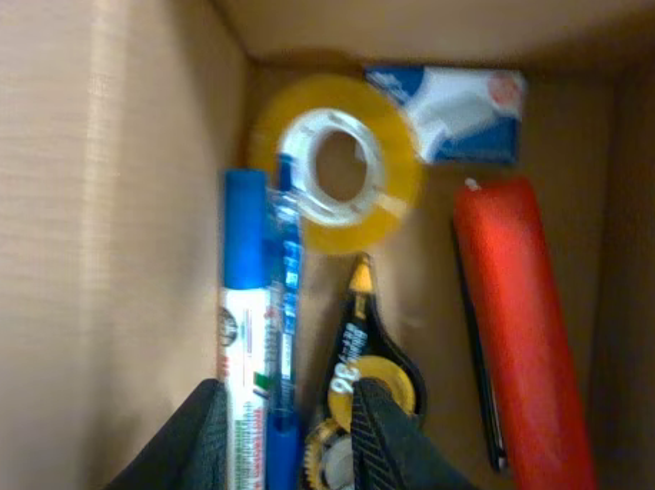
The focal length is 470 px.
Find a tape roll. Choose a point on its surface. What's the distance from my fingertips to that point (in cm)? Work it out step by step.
Where the fingertips would meet: pixel (289, 402), depth ≈ 9.5 cm
Tape roll: pixel (329, 103), depth ≈ 14.7 cm
Forward = object depth - fingertip depth = 14.7 - 9.5 = 5.2 cm
Right of the fingertips ≈ 1.2 cm
Down from the fingertips ≈ -7.6 cm
Straight-line distance = √(forward² + right² + down²) = √(5.2² + 1.2² + (-7.6)²) = 9.3 cm
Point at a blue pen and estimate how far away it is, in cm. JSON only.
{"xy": [285, 449], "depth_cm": 16.3}
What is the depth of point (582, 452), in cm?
12.7
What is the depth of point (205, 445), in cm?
7.4
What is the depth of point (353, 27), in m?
0.135
